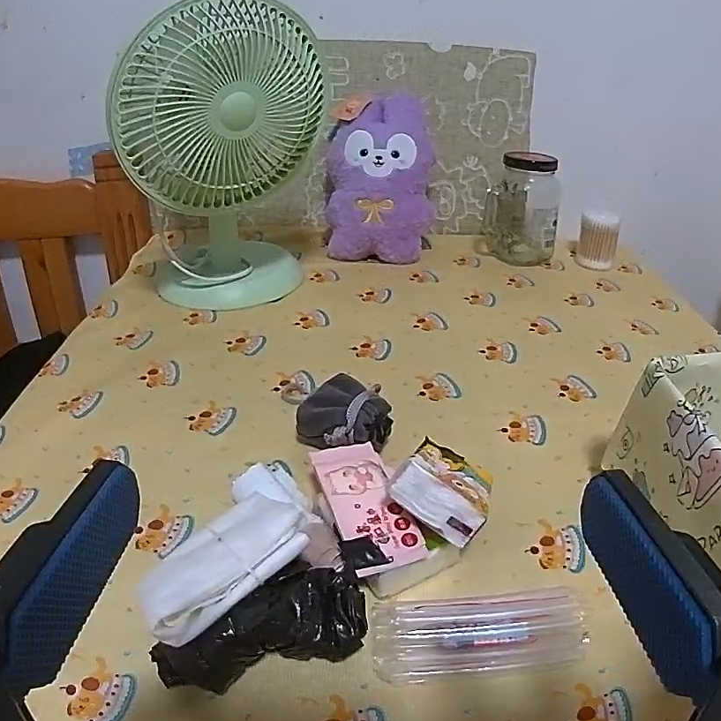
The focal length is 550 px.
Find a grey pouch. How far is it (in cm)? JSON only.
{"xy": [343, 409], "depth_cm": 35.4}
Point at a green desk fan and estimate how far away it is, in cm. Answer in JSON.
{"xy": [219, 134], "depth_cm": 44.5}
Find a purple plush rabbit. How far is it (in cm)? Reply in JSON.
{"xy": [378, 178], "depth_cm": 65.3}
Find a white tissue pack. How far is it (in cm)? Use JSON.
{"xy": [439, 498], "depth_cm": 25.6}
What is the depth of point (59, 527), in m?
0.080
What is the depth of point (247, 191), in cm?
51.0
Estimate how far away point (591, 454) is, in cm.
35.6
